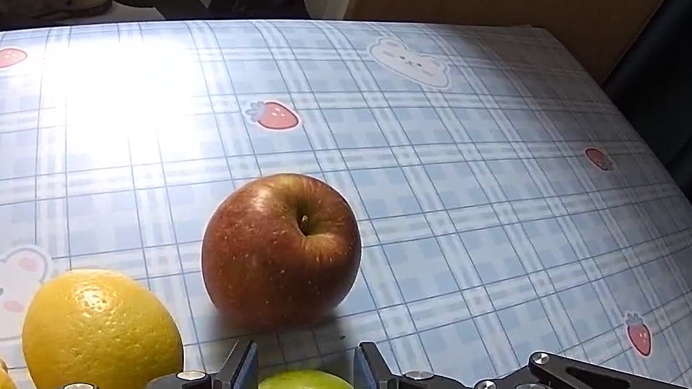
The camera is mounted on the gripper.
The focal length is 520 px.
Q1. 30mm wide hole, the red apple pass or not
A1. no

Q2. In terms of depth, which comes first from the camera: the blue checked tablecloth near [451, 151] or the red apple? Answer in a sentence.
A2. The closer one is the red apple.

